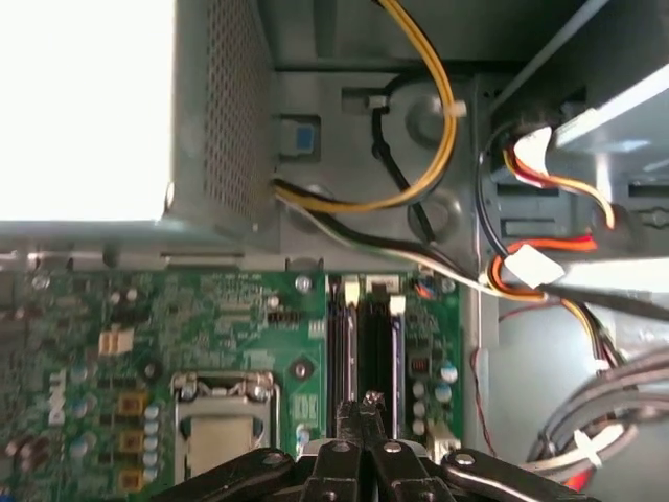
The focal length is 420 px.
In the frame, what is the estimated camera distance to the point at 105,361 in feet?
0.676

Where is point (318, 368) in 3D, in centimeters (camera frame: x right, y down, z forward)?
(-0.7, 5.6, 20.7)

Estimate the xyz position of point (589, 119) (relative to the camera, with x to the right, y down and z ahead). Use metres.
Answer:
(0.084, -0.045, 0.135)

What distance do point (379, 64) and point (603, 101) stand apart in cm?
12.0

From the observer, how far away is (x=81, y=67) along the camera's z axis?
2.68 inches

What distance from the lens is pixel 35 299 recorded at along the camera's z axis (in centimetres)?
20.7

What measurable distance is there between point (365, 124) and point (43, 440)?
0.230 meters

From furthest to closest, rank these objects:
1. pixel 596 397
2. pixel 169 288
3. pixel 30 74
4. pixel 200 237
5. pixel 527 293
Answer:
pixel 169 288 > pixel 527 293 > pixel 596 397 > pixel 200 237 > pixel 30 74

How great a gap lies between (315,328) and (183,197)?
0.143 m

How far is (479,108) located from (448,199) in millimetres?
51

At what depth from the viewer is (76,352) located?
0.206 metres

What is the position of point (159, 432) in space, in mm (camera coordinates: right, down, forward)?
(-85, 86, 201)

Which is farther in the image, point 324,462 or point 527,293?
point 527,293

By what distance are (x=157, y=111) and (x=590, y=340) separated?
0.607ft

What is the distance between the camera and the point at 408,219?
0.222 meters

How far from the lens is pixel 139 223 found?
0.245 ft

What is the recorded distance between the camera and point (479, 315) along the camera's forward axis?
8.52 inches

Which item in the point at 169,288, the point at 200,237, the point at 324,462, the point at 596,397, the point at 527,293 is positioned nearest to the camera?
the point at 324,462

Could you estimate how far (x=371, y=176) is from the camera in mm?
223

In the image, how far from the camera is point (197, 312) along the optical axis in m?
0.208

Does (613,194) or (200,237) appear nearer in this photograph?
(200,237)

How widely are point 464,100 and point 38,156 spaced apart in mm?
207
